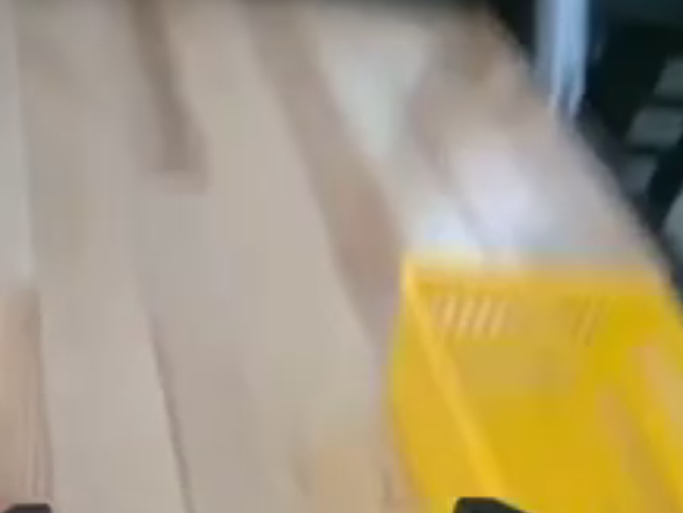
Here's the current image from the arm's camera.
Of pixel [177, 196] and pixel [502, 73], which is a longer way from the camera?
pixel [502, 73]
